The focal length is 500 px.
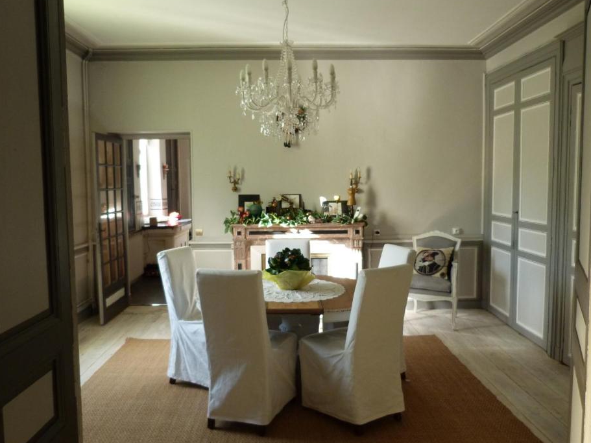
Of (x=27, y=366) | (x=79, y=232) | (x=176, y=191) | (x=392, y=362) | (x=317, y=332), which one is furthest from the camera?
(x=176, y=191)

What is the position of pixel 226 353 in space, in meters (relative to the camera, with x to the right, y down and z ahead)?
(-0.38, 0.72, 2.74)

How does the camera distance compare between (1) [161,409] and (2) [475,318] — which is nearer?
(1) [161,409]

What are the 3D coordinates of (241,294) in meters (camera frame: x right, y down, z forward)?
(-0.29, 0.38, 2.61)

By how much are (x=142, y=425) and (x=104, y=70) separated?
12.3ft

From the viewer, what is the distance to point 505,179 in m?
4.87

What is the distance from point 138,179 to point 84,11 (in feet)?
10.4

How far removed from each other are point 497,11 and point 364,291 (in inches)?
114

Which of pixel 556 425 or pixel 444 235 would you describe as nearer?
pixel 556 425

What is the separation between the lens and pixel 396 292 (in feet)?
9.10

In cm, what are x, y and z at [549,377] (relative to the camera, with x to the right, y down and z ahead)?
(182, 112, 357)

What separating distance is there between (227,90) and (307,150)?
3.45 feet

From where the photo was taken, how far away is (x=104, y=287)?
4.92 metres

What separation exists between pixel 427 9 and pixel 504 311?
2.92 meters

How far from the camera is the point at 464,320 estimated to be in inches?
197

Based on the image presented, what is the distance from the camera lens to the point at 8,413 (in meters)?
1.25

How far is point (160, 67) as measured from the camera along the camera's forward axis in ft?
17.1

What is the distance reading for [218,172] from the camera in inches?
210

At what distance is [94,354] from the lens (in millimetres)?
4097

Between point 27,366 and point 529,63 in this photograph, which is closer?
point 27,366

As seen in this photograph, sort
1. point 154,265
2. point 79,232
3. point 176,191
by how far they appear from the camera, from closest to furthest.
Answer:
point 79,232 < point 154,265 < point 176,191

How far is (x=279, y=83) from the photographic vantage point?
4.99m

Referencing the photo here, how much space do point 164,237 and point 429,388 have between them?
470 cm
